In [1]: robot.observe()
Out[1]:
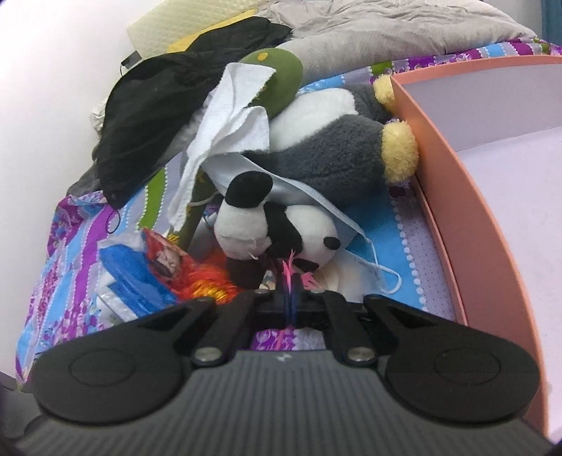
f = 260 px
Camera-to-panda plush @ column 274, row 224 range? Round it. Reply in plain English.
About 0.21 metres from the camera.

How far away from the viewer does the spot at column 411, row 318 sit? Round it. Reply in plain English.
It's about 0.07 metres away.

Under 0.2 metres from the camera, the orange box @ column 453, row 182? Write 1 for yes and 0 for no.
1

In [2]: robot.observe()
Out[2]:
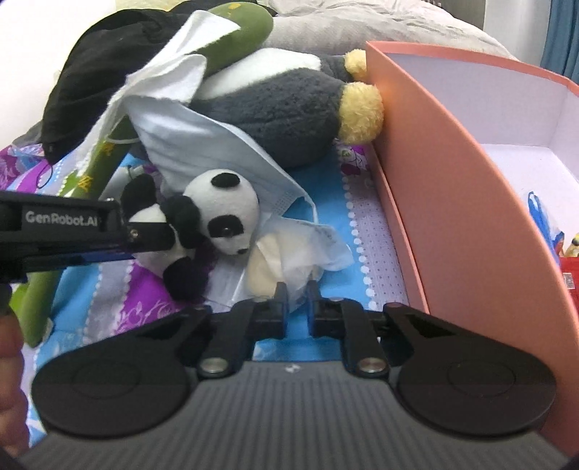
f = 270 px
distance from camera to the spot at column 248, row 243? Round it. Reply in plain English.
About 0.19 metres.

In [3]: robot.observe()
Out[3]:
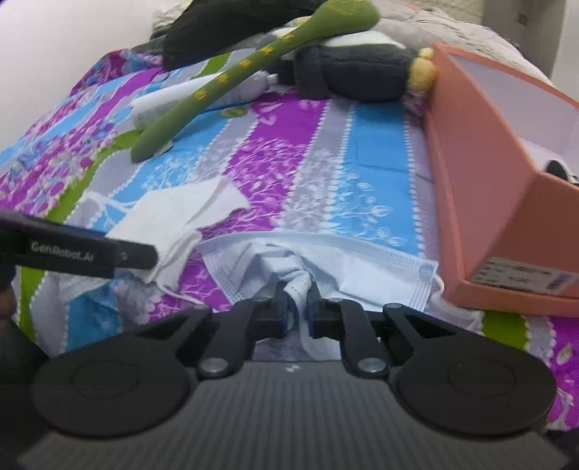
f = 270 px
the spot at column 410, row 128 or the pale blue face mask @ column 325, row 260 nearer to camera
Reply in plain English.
The pale blue face mask @ column 325, row 260 is closer to the camera.

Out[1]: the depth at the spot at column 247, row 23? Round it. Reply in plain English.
Roughly 0.68 metres from the viewpoint.

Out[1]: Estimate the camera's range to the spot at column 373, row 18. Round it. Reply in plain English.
0.42 metres or so.

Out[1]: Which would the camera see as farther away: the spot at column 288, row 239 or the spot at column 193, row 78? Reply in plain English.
The more distant is the spot at column 193, row 78.

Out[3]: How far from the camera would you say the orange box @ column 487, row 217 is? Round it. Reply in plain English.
That's 0.13 metres.

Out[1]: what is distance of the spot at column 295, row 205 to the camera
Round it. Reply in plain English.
It's 0.22 metres away.

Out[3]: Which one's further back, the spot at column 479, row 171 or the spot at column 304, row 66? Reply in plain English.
The spot at column 304, row 66 is farther.

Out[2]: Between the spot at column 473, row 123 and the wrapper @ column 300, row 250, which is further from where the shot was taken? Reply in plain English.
The spot at column 473, row 123 is deeper.

